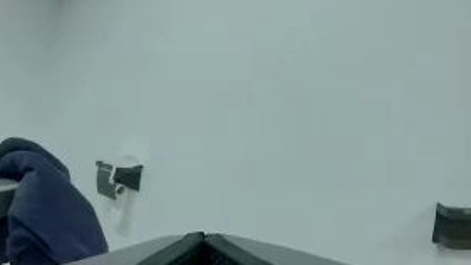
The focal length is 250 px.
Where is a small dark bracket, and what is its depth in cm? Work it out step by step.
Pixel: (111, 180)
Endpoints: (97, 179), (139, 184)
Apparent size = √((139 - 97)² + (184 - 179)²) = 42 px
Actual size ≈ 16.5 cm
Depth = focal length × actual size / apparent size = 250 × 16.5 / 42 = 98.2 cm
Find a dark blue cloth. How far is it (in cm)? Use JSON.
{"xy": [52, 225], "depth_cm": 15.5}
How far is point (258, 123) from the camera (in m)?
0.74
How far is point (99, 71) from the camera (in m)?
1.25
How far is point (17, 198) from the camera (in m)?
0.16
